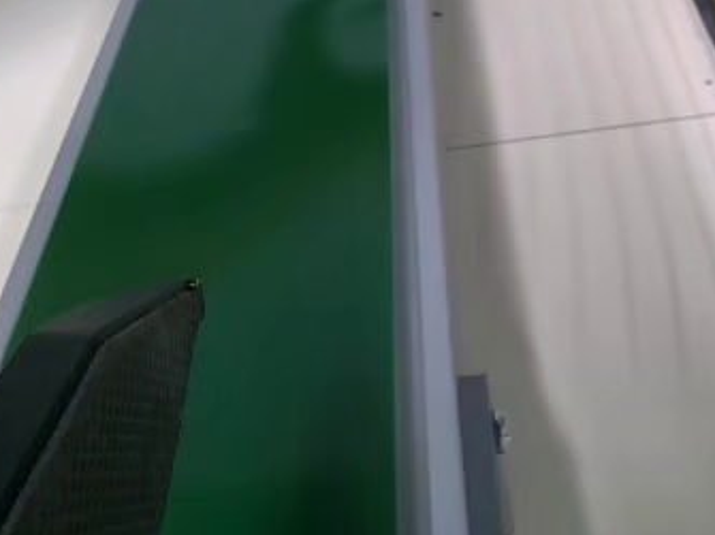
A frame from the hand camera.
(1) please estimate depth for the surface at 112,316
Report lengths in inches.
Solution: Approximately 3.4 inches
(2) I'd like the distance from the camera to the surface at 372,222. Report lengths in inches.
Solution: Approximately 6.8 inches
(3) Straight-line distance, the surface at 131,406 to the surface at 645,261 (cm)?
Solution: Approximately 19.4 centimetres
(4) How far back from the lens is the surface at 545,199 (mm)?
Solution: Approximately 269 millimetres
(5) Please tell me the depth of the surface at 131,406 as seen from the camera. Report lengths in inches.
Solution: Approximately 3.2 inches
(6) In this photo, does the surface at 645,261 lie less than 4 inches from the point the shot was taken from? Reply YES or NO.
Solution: NO
